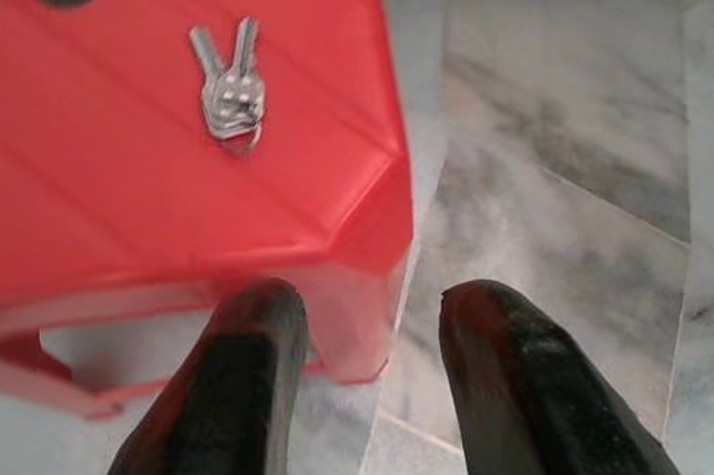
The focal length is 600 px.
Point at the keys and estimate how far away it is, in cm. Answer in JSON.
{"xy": [231, 83], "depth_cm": 23.6}
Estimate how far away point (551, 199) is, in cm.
71.7
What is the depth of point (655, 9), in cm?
81.4
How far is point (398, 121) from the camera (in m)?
0.241
